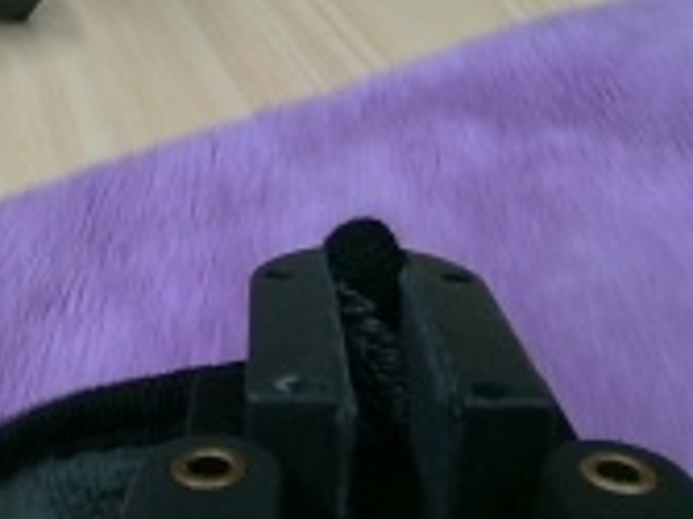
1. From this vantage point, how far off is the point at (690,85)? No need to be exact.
About 0.21 m.
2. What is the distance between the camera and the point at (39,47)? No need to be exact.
About 0.25 m.
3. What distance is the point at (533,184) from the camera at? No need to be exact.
About 0.20 m.
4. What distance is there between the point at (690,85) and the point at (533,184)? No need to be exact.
About 0.04 m.
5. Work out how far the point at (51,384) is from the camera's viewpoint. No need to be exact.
About 0.18 m.
